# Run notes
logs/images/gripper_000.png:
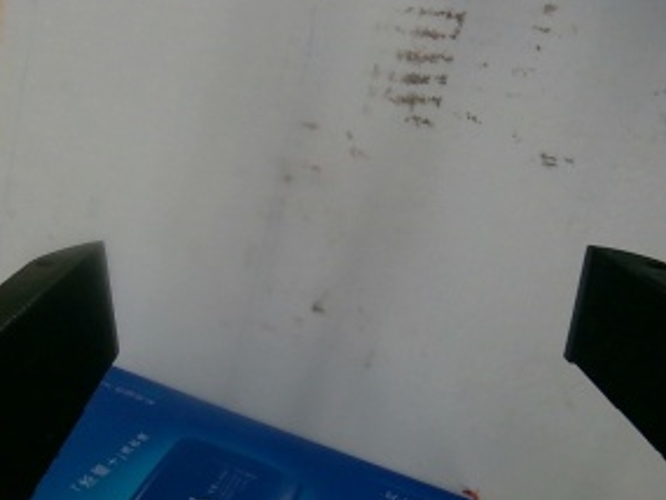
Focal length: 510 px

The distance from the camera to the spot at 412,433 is 29.0 cm.
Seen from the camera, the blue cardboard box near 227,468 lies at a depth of 24.6 cm.
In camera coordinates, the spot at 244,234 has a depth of 29.4 cm.
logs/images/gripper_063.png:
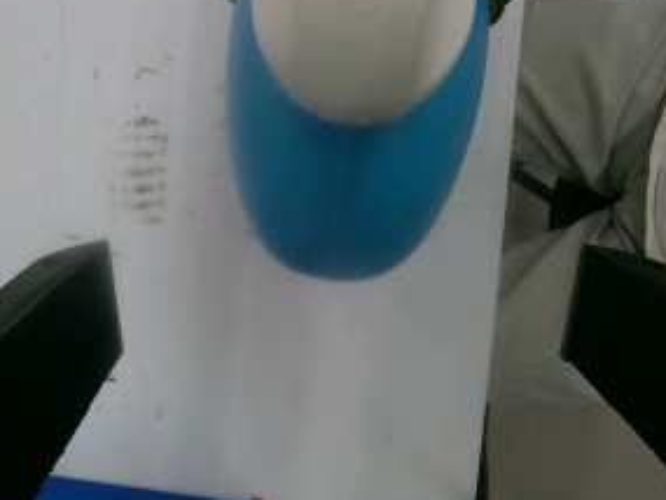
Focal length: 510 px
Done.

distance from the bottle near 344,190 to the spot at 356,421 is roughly 27.5 cm
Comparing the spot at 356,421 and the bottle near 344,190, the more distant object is the spot at 356,421.
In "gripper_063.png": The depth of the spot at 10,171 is 33.6 cm.
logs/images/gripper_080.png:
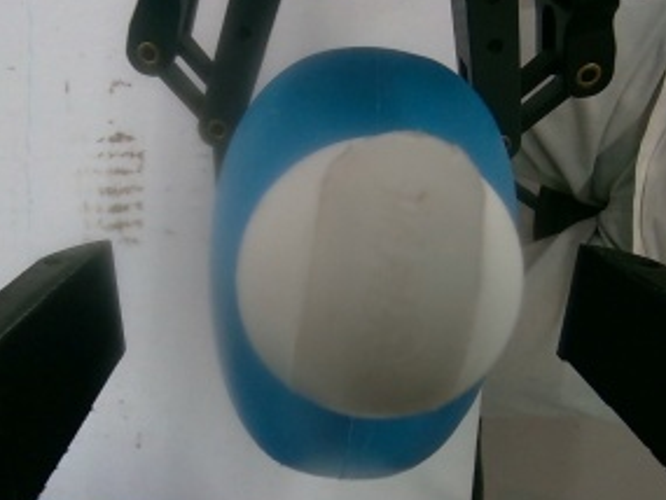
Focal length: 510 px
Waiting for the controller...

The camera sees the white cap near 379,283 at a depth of 4.7 cm.
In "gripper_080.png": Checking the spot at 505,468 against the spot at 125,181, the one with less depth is the spot at 125,181.
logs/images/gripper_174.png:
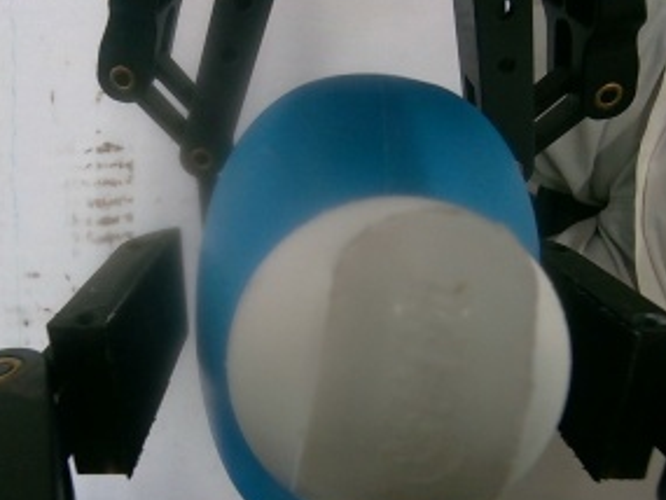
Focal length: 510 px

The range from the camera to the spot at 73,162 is 30.3 cm.
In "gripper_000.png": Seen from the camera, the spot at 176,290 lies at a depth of 30.3 cm.
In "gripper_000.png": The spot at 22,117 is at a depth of 30.9 cm.
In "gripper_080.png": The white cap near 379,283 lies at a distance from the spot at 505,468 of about 119.2 cm.
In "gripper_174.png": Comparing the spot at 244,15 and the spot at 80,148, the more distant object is the spot at 80,148.
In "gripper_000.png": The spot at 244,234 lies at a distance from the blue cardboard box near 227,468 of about 12.6 cm.
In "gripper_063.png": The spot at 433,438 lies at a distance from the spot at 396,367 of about 5.4 cm.
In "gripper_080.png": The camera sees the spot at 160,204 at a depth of 31.7 cm.
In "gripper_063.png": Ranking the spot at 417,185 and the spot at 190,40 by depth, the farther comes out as the spot at 190,40.
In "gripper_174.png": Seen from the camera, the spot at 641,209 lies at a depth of 41.9 cm.
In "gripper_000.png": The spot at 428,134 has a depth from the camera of 27.4 cm.
